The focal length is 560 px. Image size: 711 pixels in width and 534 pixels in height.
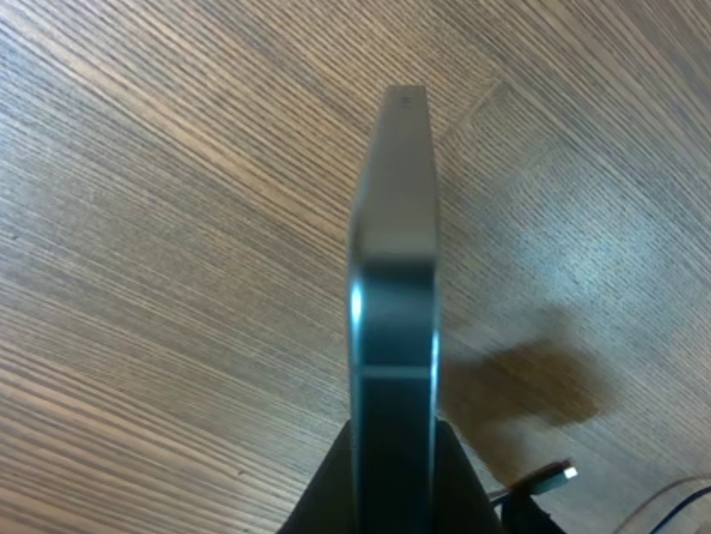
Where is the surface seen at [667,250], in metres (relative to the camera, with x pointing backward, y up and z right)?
(-0.261, 0.008, 0.154)

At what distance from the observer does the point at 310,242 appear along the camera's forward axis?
0.241m

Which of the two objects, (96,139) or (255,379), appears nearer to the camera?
(96,139)

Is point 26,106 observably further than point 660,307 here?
No

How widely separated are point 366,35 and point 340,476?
0.168 meters

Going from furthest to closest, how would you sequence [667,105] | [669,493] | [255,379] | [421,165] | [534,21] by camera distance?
[669,493]
[255,379]
[667,105]
[534,21]
[421,165]

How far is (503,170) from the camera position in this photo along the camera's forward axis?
231 millimetres

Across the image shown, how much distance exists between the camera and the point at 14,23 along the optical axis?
0.617 feet

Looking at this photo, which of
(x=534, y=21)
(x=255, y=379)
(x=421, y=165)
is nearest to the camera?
(x=421, y=165)

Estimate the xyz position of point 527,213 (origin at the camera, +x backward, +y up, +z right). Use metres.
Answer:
(-0.243, 0.024, 0.077)

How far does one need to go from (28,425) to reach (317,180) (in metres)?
0.187

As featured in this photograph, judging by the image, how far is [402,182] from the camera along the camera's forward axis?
6.5 centimetres

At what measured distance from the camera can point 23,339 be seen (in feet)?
0.829

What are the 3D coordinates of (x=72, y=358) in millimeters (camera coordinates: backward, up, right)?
(-261, -41, -127)

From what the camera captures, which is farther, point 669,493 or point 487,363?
point 669,493

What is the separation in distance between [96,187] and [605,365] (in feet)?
0.869

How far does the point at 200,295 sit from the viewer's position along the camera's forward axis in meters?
0.250

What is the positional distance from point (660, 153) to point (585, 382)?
5.32 inches

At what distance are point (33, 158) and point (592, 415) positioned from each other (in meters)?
0.307

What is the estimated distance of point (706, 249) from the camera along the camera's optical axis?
0.263 metres

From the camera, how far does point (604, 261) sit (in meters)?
0.261

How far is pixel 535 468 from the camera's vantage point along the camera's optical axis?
33.8cm

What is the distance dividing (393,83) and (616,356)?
0.196 meters
